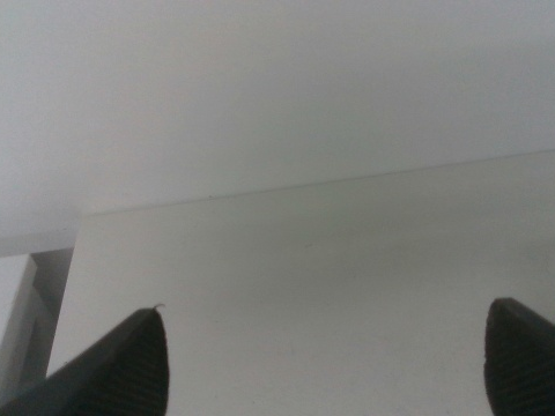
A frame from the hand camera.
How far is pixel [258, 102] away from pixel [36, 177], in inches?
Approx. 12 inches.
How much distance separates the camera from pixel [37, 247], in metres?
Approx. 0.75 metres.
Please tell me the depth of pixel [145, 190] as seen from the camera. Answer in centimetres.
Approx. 71 centimetres.
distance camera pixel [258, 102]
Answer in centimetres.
Approx. 64 centimetres.
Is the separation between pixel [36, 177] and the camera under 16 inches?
No.
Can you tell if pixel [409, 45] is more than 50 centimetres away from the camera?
Yes.
